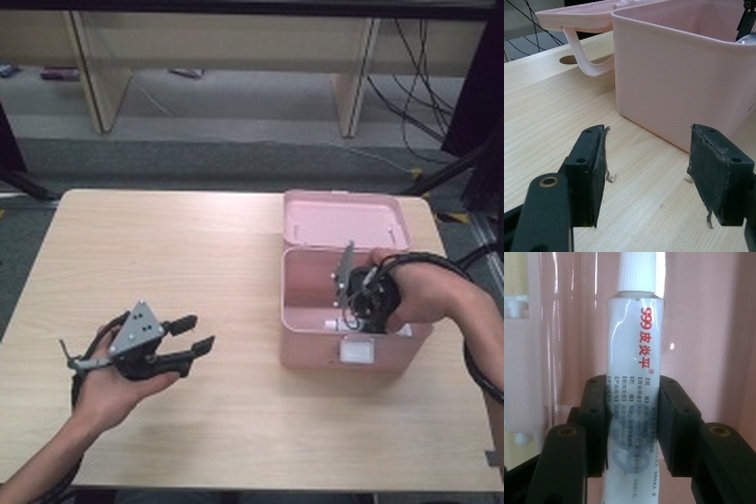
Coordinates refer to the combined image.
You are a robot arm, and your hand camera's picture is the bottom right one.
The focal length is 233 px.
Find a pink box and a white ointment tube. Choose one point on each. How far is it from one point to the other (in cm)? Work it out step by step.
Pink box: pixel (714, 330), depth ≈ 18.7 cm
White ointment tube: pixel (634, 411), depth ≈ 9.0 cm
Offset across the image ≈ 9.2 cm
Depth offset = 18.7 − 9.0 = 9.7 cm
Total distance = √(offset across the image² + depth offset²) = √(9.2² + 9.7²) = 13.4 cm
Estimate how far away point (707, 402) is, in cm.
20.4
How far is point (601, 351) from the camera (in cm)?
18.7
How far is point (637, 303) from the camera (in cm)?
8.5
